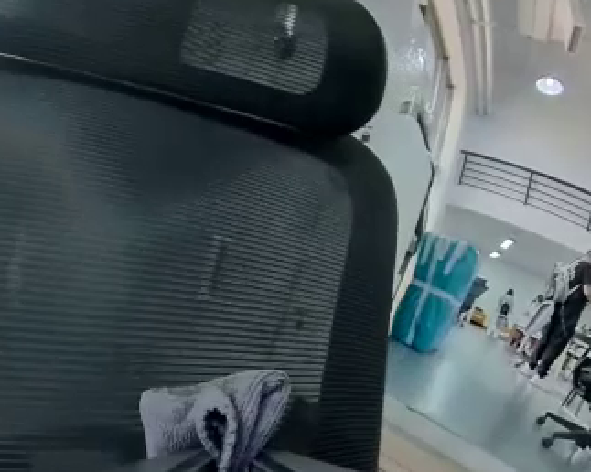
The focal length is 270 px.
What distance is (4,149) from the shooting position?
12.1cm

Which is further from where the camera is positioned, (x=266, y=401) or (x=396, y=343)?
(x=396, y=343)

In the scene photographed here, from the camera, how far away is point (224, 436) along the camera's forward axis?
0.080m

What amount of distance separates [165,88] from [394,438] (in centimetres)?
138.9

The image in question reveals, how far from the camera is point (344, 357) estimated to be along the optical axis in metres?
0.221

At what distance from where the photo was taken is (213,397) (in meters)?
0.087

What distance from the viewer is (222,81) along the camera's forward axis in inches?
8.05

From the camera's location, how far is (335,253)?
260 millimetres

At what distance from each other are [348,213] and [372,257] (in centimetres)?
4.8

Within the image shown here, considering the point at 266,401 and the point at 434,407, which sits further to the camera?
the point at 434,407

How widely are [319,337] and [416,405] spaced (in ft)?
4.414

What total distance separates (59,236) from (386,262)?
0.914 ft

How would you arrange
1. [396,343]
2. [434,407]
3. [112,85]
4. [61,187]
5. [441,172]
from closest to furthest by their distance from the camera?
[61,187] → [112,85] → [434,407] → [396,343] → [441,172]

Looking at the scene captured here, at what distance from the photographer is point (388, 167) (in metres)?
0.929

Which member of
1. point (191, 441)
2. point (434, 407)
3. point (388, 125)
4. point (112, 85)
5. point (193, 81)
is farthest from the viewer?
point (434, 407)

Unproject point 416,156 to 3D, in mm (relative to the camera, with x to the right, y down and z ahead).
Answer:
(456, -309, 1087)

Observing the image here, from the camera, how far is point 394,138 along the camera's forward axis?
3.084ft

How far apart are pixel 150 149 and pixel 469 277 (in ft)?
8.171

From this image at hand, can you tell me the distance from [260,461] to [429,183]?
1.442m

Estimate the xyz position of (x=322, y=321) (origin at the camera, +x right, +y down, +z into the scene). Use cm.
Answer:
(2.4, 6.9, 22.7)

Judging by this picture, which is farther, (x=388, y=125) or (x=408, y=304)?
(x=408, y=304)

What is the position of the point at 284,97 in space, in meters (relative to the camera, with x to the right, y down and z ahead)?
(-0.005, -0.111, 0.226)

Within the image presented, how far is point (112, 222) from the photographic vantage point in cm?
15.5
